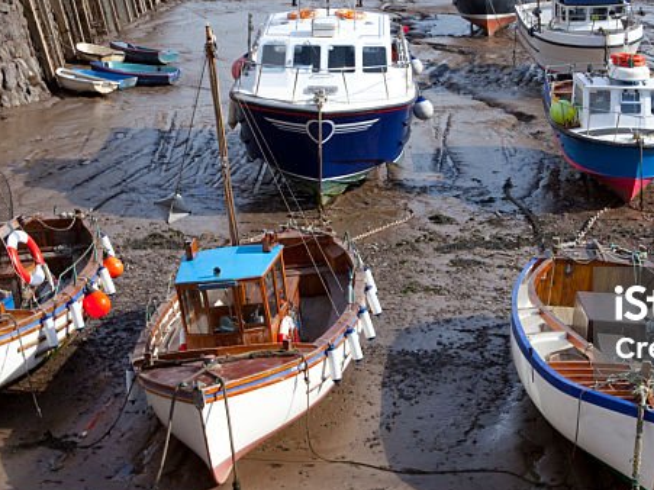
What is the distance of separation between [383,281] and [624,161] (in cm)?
522

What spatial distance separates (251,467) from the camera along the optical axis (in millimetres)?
12666

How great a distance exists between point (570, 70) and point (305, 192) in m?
10.0

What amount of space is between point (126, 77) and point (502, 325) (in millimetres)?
15043

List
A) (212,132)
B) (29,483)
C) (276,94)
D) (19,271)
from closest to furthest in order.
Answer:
(29,483) → (19,271) → (276,94) → (212,132)

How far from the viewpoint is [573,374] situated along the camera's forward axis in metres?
12.2

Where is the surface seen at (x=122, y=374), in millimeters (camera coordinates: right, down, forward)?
(-2422, 1536, 14828)

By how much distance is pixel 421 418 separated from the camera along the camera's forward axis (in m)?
13.5

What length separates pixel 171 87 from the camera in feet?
93.2

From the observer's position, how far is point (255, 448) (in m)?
12.8

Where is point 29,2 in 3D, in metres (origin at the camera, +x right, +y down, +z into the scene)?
(-6.70, -5.52, 27.66)

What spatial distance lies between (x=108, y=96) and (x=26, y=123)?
2803 millimetres

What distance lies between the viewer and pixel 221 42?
33584mm

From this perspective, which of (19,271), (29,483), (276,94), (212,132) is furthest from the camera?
(212,132)

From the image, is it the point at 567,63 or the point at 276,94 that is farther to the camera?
the point at 567,63

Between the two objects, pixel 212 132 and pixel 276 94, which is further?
pixel 212 132

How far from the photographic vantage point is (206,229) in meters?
19.7

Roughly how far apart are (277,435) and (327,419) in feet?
2.23

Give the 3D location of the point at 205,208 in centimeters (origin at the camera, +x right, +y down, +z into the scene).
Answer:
(-206, -64, 2077)

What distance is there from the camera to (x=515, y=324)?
1324cm

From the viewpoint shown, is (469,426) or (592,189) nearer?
(469,426)

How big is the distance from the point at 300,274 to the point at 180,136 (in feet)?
32.1

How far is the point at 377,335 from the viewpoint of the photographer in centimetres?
1563
